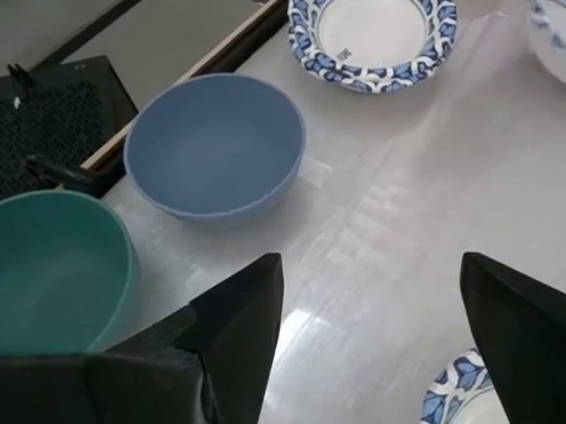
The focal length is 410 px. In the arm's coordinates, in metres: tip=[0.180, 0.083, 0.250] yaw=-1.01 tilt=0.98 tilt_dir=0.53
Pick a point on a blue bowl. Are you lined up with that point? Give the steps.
Blue bowl: pixel (215, 141)
Spot straight below the gripper: (335, 416)
Gap right in the image ≈ -0.124 m
Gap up in the image ≈ 0.242 m
Image right, in the arm's axes = (cos(yaw), sin(yaw)) = (cos(-1.01), sin(-1.01)) = (0.532, -0.847)
Image up, in the arm's axes = (-sin(yaw), cos(yaw)) = (0.847, 0.532)
Move = gap right * image right + gap up * image up = -0.124 * (0.532, -0.847) + 0.242 * (0.847, 0.532) = (0.139, 0.234) m
Goal = tip + move = (0.180, 0.083) + (0.139, 0.234) = (0.319, 0.317) m
Distance to move = sqrt(0.139^2 + 0.234^2) = 0.272 m
Lined up (within 0.02 m)? 0.272 >= 0.02, so no
